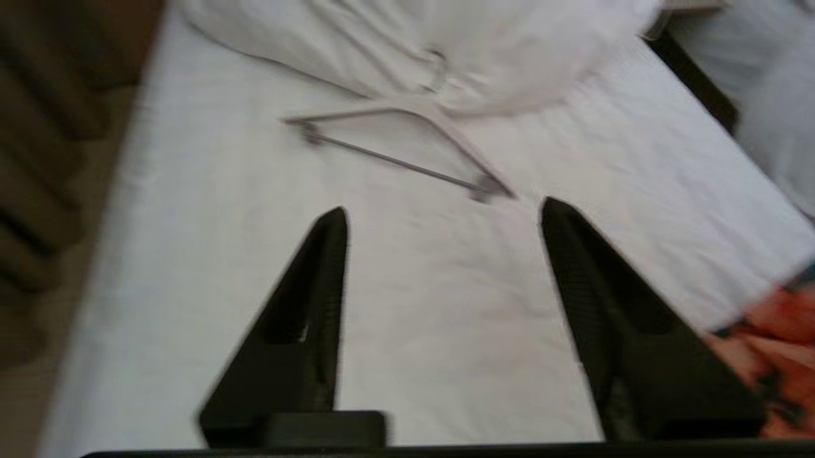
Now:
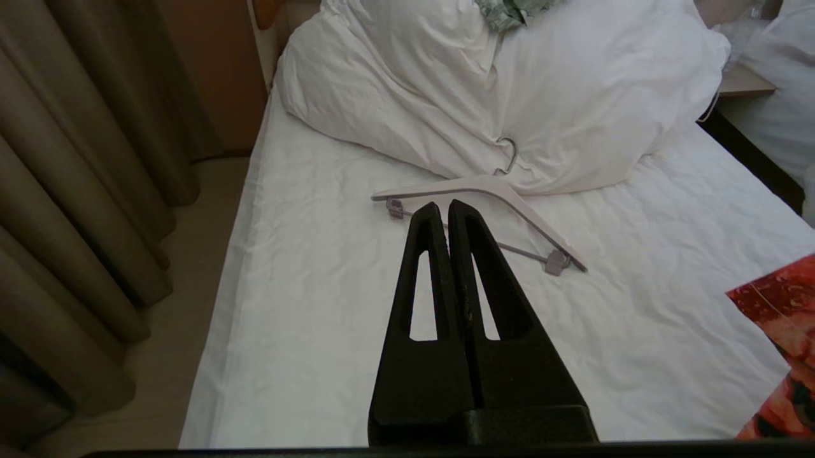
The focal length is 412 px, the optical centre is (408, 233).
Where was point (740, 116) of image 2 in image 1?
[686, 35]
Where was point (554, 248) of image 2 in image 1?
[482, 174]
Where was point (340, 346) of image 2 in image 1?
[242, 286]
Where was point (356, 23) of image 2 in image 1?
out of view
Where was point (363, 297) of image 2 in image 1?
[270, 232]
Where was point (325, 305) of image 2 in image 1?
[225, 242]
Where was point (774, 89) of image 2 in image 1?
[722, 6]
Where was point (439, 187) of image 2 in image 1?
[359, 108]
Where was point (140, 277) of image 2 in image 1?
[37, 220]
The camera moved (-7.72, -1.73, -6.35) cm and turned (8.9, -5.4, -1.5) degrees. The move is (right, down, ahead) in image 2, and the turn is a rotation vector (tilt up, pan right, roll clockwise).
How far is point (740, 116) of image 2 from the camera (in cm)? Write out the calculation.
Same point in image 1: (686, 35)
Lens distortion: small
Corrected for the turn = (686, 35) rotated by (-8.9, 5.4, 1.5) degrees = (731, 106)
Parallax in y = 106 - 116 = -10 px
Pixels from centre = 106 - 233 = -127 px
Depth = (focal length * move down - pixels from centre * move ahead) / parallax = (412 * (-1.73) - (-127) * (-6.35)) / (-10) = (-712.76 - 806.45) / (-10) = -1519.21 / (-10) = 151.9 cm
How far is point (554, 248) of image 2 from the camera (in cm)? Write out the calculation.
Same point in image 1: (482, 174)
Lens distortion: small
Corrected for the turn = (482, 174) rotated by (-8.9, 5.4, 1.5) degrees = (523, 240)
Parallax in x = 523 - 554 = -31 px
Pixels from centre = 523 - 408 = 115 px
Depth = (focal length * move right - pixels from centre * move ahead) / parallax = (412 * (-7.72) - 115 * (-6.35)) / (-31) = (-3180.64 - (-730.25)) / (-31) = -2450.39 / (-31) = 79.0 cm
